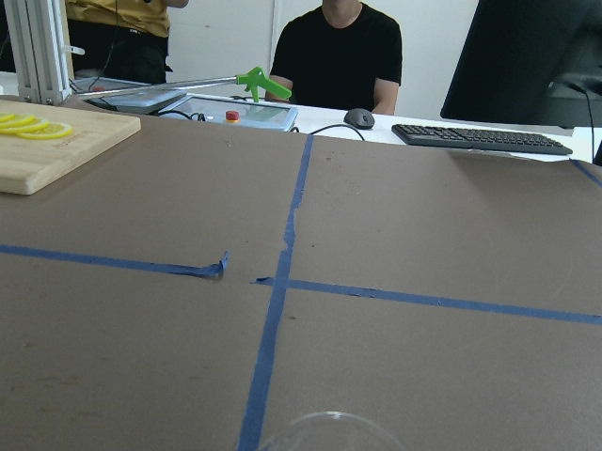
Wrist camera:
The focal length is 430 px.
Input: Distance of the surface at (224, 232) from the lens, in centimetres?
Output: 37.1 cm
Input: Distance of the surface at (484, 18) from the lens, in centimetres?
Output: 62.8 cm
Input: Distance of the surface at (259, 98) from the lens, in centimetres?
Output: 129.8 cm
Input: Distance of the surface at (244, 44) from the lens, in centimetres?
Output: 240.8 cm
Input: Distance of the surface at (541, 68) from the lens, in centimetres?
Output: 69.3 cm
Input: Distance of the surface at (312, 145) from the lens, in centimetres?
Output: 62.5 cm
